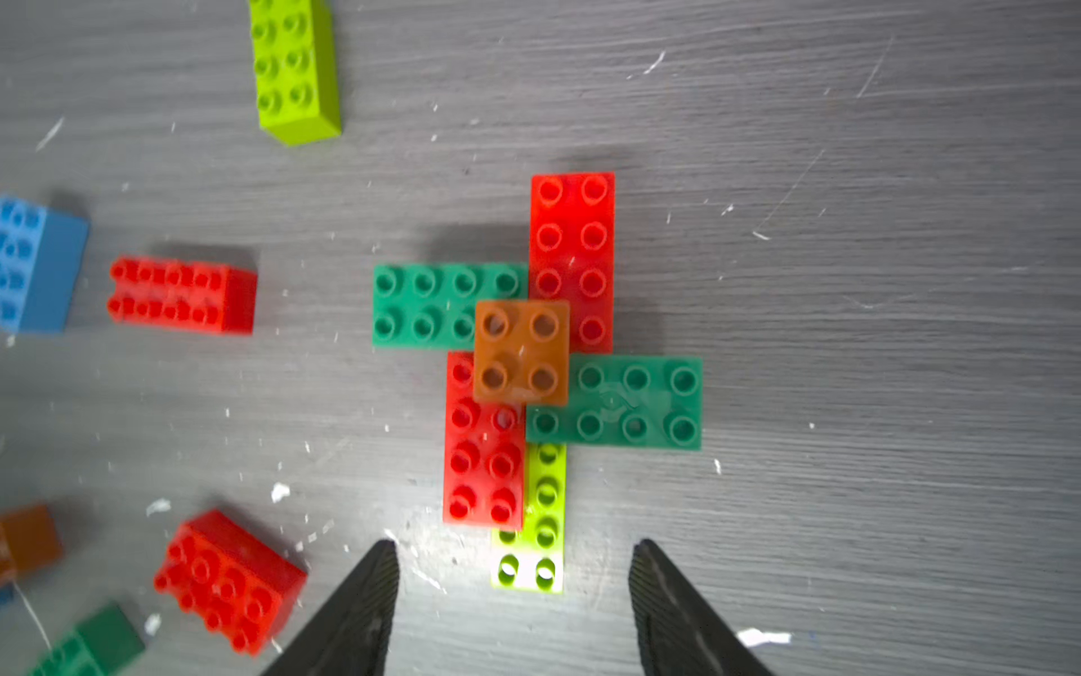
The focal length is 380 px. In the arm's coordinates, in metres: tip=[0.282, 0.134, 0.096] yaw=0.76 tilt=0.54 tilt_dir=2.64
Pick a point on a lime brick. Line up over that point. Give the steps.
Lime brick: pixel (548, 502)
Going straight down, the gripper lands at: (550, 479)
Gap right in the image ≈ -0.001 m
Gap up in the image ≈ -0.009 m
Image right, in the arm's axes = (cos(yaw), sin(yaw)) = (cos(0.76), sin(0.76)) = (0.725, 0.689)
Image up, in the arm's axes = (-sin(yaw), cos(yaw)) = (-0.689, 0.725)
Move = gap right * image right + gap up * image up = -0.001 * (0.725, 0.689) + (-0.009) * (-0.689, 0.725) = (0.005, -0.007) m
Target = tip + move = (0.282, 0.134) + (0.005, -0.007) = (0.287, 0.127) m
Length of the move = sqrt(0.005^2 + (-0.007)^2) = 0.009 m
Lined up before moving (within 0.02 m)? 0.009 < 0.02, so yes
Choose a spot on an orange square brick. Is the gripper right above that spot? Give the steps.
Orange square brick: pixel (520, 351)
Going straight down, the gripper lands at: (550, 479)
Gap right in the image ≈ -0.005 m
Gap up in the image ≈ 0.049 m
Image right, in the arm's axes = (cos(yaw), sin(yaw)) = (cos(0.76), sin(0.76)) = (0.725, 0.689)
Image up, in the arm's axes = (-sin(yaw), cos(yaw)) = (-0.689, 0.725)
Move = gap right * image right + gap up * image up = -0.005 * (0.725, 0.689) + 0.049 * (-0.689, 0.725) = (-0.037, 0.032) m
Target = tip + move = (0.282, 0.134) + (-0.037, 0.032) = (0.245, 0.166) m
Length of the move = sqrt((-0.037)^2 + 0.032^2) = 0.049 m
Lined up (within 0.02 m)? 0.049 >= 0.02, so no
